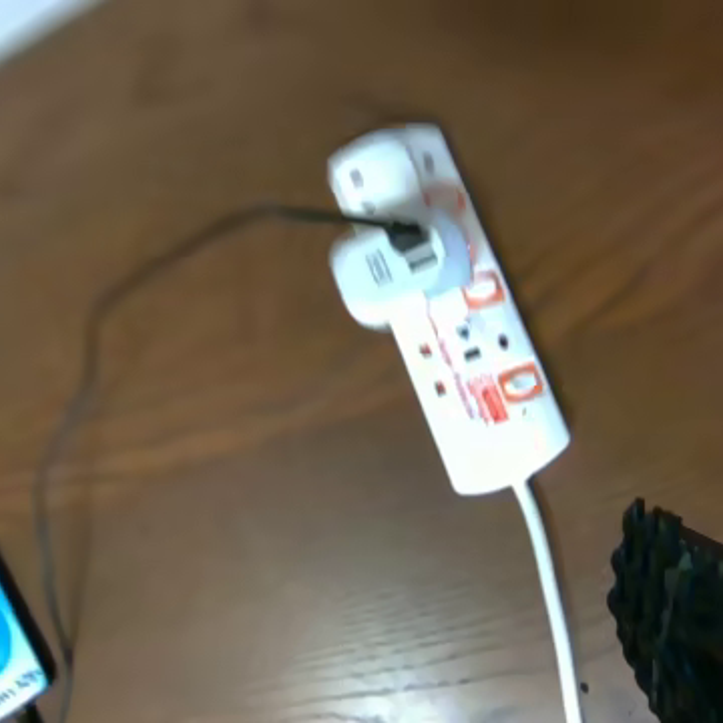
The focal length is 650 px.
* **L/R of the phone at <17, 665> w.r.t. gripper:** Left.
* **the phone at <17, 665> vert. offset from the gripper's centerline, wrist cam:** 317 mm down.
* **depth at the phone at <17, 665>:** 458 mm.
